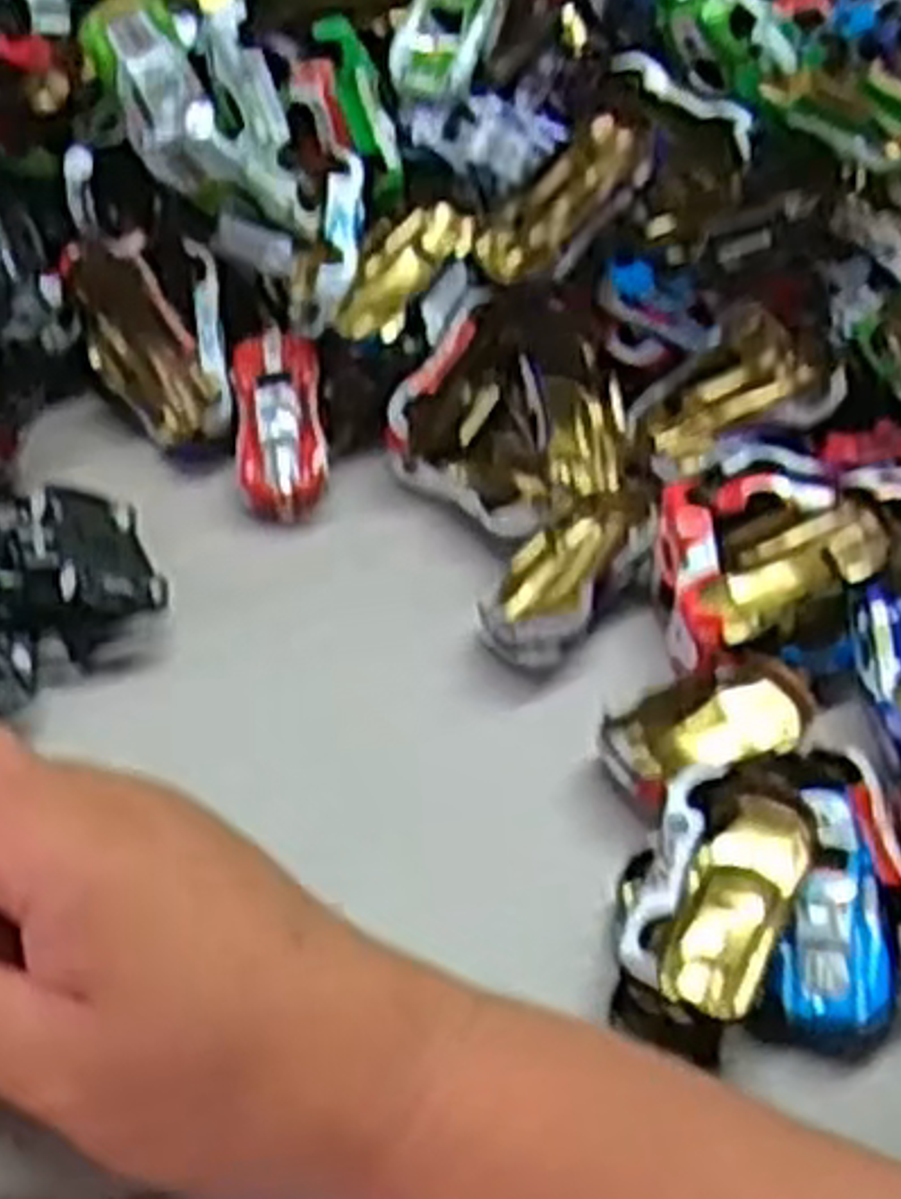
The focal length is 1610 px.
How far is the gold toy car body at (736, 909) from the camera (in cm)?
40.0
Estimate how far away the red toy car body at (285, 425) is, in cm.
51.2
